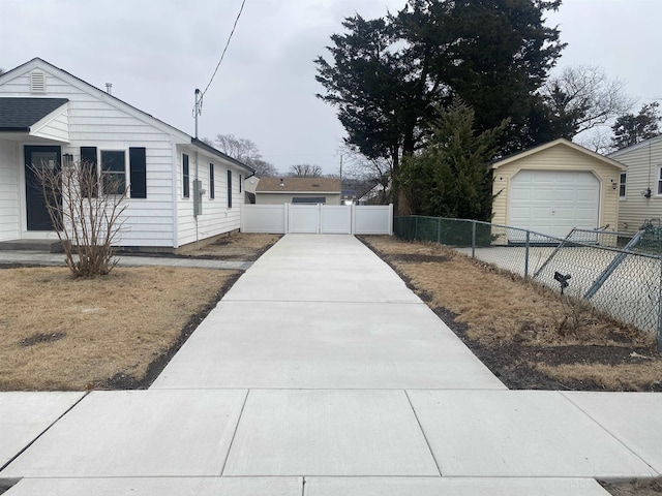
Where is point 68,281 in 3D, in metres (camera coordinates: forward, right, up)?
(8.27, -4.32, -0.55)

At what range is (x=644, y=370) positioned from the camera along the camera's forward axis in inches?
185

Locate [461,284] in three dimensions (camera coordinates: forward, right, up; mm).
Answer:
(8961, 2335, -655)

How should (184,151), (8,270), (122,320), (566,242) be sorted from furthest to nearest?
(184,151) > (8,270) > (566,242) > (122,320)

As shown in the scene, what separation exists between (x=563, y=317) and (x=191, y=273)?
6.69 metres

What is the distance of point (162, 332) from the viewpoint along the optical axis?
581 cm

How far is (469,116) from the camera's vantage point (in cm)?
1648

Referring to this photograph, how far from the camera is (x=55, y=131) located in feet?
39.1

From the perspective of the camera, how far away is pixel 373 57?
2484 centimetres

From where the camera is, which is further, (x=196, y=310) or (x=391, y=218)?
(x=391, y=218)

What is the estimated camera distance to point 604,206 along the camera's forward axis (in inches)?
691

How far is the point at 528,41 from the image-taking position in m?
23.5

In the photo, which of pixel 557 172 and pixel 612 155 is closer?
pixel 557 172

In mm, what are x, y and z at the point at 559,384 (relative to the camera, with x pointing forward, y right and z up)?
(4438, 2016, -1211)

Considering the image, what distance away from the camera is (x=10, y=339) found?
211 inches

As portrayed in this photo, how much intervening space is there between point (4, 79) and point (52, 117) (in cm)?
227

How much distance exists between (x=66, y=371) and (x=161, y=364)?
82 centimetres

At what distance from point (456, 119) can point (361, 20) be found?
11341 millimetres

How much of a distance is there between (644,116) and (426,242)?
3239 centimetres

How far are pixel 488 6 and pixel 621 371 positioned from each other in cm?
2211

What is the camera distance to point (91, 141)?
12.7 metres

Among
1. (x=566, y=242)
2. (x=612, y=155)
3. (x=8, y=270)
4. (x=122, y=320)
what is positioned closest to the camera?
(x=122, y=320)

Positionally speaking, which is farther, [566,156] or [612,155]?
[612,155]
